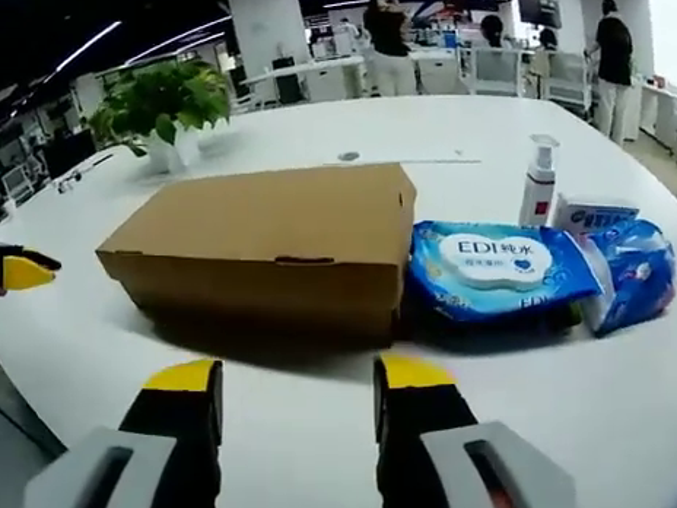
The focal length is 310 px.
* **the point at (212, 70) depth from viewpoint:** 623 mm
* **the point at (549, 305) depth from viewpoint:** 195 mm
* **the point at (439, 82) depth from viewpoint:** 2484 mm
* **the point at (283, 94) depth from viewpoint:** 3981 mm
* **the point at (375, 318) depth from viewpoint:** 224 mm
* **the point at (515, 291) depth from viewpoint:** 212 mm
